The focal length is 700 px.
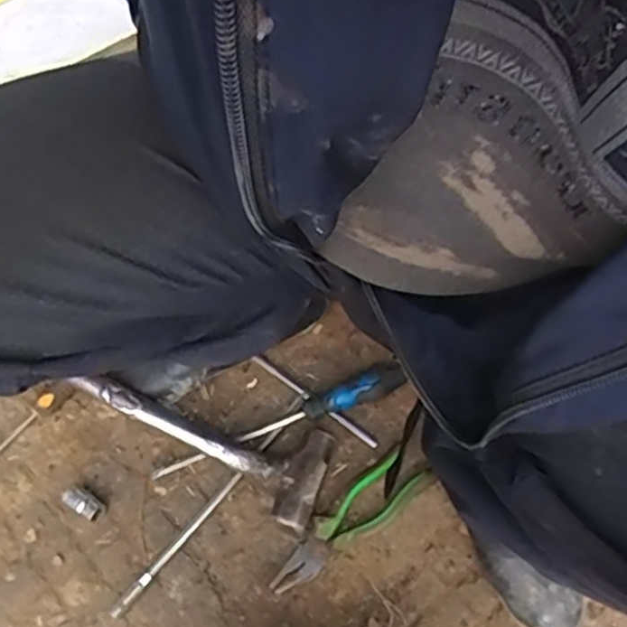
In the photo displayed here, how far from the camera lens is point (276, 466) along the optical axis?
0.678m

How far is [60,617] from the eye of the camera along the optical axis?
2.082 feet

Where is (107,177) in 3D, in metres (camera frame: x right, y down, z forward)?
(-0.129, -0.085, 0.437)

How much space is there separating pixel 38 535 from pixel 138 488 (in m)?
0.105

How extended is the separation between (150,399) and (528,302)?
0.456m

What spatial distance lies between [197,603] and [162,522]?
3.37 inches

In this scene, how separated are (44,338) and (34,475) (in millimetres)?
330

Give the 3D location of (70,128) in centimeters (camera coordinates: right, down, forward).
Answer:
(-15.0, -11.4, 43.1)

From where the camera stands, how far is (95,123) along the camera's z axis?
0.436m

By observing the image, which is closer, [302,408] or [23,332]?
[23,332]

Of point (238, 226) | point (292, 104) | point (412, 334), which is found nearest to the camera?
point (292, 104)

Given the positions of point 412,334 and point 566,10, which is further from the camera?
point 412,334

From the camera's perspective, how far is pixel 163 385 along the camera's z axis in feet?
2.361

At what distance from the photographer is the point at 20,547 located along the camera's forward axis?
66.7 centimetres

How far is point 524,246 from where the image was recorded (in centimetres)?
31.3

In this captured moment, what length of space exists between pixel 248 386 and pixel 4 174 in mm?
407

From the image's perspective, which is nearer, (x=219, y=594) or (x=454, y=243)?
(x=454, y=243)

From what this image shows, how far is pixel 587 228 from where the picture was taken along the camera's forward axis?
26.5cm

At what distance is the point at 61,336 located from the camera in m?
0.440

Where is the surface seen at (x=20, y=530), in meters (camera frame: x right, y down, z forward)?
(-0.290, 0.215, 0.674)

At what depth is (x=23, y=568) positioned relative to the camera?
0.657 meters

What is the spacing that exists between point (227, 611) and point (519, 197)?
1.663 ft

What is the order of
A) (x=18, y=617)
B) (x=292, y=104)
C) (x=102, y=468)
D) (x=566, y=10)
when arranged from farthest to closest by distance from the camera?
(x=102, y=468)
(x=18, y=617)
(x=566, y=10)
(x=292, y=104)
